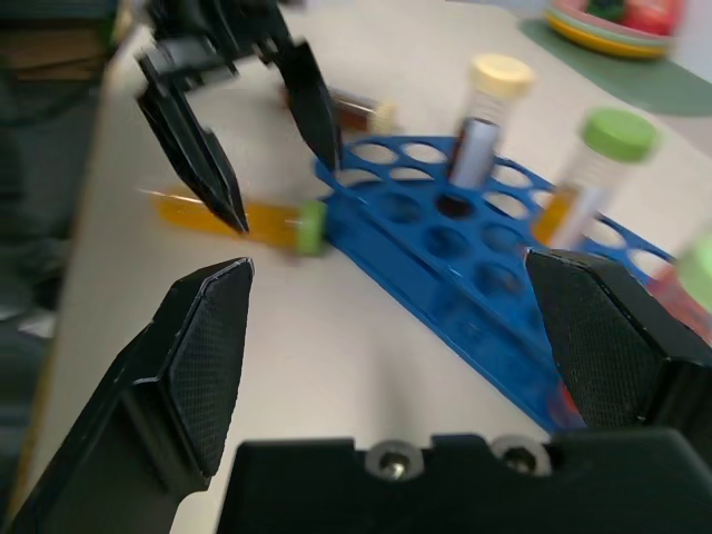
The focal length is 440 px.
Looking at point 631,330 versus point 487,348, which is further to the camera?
point 487,348

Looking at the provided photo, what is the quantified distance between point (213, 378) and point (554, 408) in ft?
0.62

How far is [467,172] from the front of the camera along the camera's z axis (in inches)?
10.89

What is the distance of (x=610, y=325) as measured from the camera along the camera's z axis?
0.07m

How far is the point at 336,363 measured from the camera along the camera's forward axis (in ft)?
0.75

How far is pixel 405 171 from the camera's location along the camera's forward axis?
0.29m

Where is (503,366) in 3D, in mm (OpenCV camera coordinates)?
(81, 52, 230)

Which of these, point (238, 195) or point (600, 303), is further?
point (238, 195)

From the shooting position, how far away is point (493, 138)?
0.852 ft

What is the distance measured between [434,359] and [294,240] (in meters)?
0.11

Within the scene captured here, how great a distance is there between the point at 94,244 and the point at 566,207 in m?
0.27

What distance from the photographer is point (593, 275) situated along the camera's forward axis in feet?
0.26

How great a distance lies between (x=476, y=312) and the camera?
23.2 centimetres

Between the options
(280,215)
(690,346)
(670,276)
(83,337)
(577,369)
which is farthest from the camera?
(280,215)

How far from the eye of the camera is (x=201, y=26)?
8.27 inches

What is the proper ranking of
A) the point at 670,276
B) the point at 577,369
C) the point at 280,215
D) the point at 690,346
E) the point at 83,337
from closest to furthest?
the point at 690,346
the point at 577,369
the point at 670,276
the point at 83,337
the point at 280,215

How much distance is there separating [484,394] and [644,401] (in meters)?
0.17

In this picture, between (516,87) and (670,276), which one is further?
(516,87)

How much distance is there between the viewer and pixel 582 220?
9.39 inches

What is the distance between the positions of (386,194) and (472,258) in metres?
0.07

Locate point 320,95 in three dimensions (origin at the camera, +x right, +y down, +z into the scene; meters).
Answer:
(-0.016, -0.097, 0.247)

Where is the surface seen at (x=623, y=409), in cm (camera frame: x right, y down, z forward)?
(4.4, 2.3, 7.0)

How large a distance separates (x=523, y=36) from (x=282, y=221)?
620 millimetres
